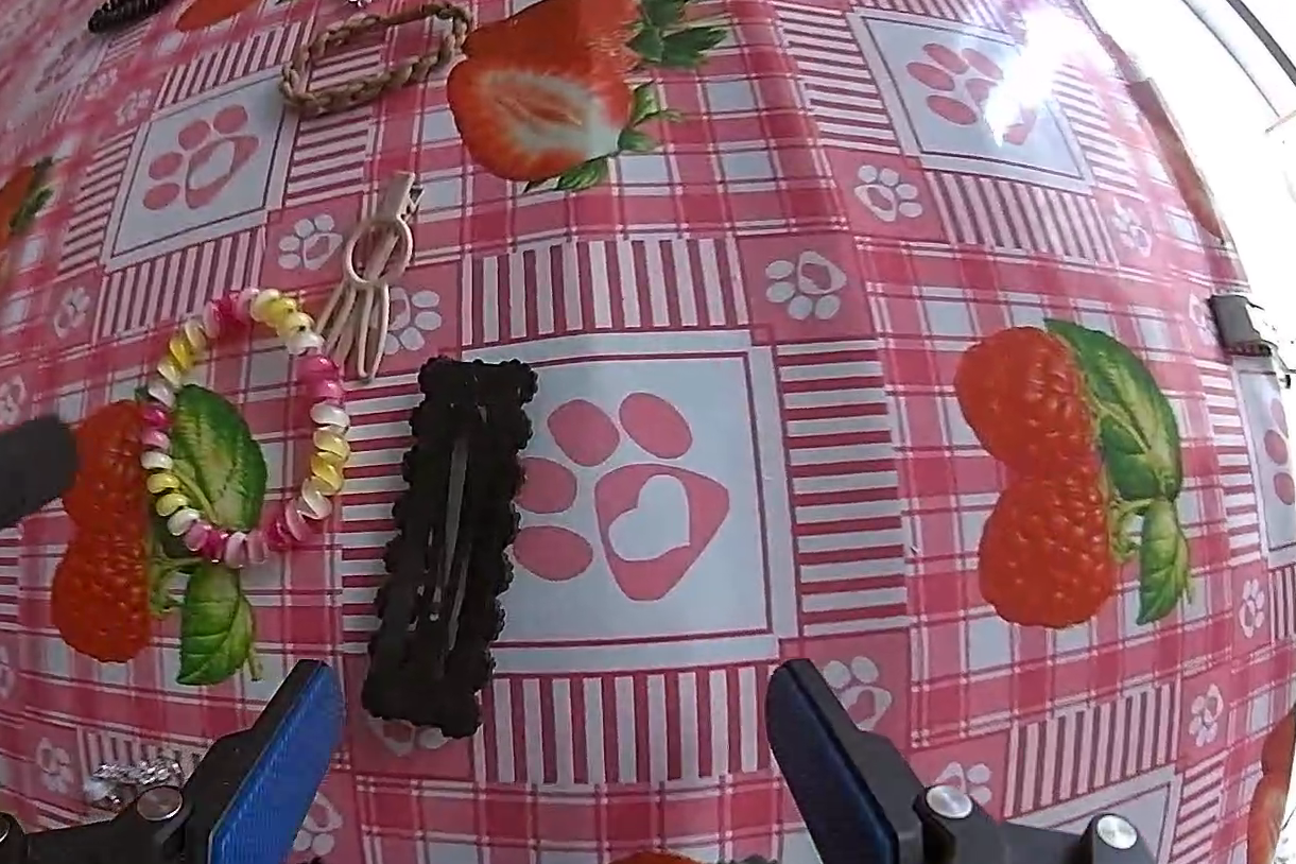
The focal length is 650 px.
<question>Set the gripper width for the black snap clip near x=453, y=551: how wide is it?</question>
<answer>1.1 inches</answer>
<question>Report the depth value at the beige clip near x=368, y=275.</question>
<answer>6.0 inches</answer>
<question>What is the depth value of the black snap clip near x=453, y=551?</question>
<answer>5.4 inches</answer>
